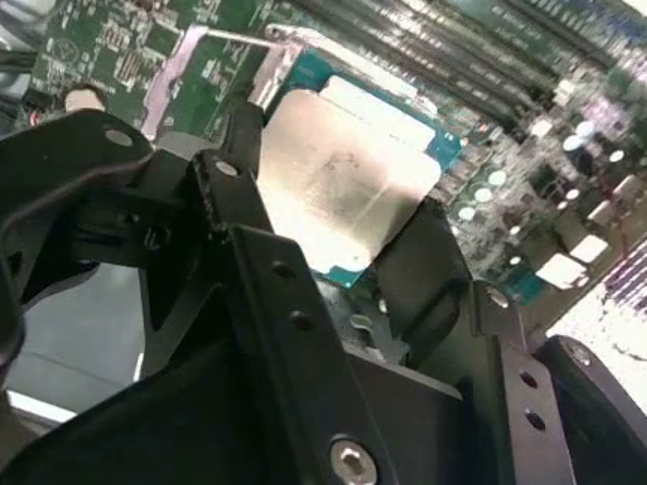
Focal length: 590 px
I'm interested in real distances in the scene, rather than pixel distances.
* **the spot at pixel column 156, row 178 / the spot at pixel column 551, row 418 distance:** 76 millimeters
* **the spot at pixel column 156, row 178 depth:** 106 millimeters
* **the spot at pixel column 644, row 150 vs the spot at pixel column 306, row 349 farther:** The spot at pixel column 644, row 150
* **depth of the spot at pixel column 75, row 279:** 99 millimeters
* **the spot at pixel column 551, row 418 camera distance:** 91 millimeters
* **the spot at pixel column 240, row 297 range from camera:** 80 millimeters
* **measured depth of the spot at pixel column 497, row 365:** 96 millimeters
